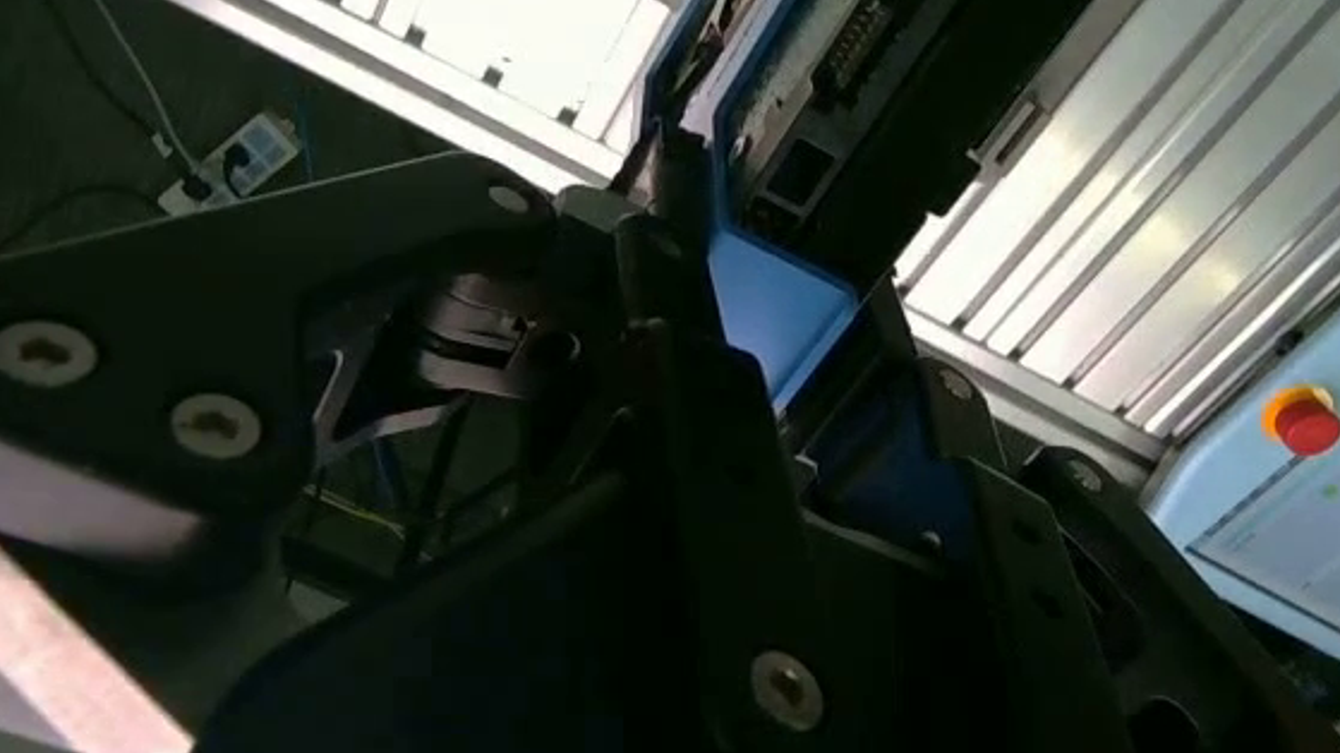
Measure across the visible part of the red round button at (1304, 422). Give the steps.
True size ≈ 3.0 cm
Opposite edges: (1287, 405), (1330, 448)
Size in pixels = √((1330 − 1287)² + (448 − 405)²) = 61 px
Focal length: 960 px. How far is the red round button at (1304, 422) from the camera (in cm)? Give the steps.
Depth = focal length × true size ÷ size in pixels = 960 × 3.0 ÷ 61 = 47.2 cm
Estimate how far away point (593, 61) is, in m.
0.449
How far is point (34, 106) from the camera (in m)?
1.307
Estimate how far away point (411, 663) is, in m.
0.062
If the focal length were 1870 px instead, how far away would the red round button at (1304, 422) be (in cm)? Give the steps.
Depth = focal length × true size ÷ size in pixels = 1870 × 3.0 ÷ 61 = 92.0 cm
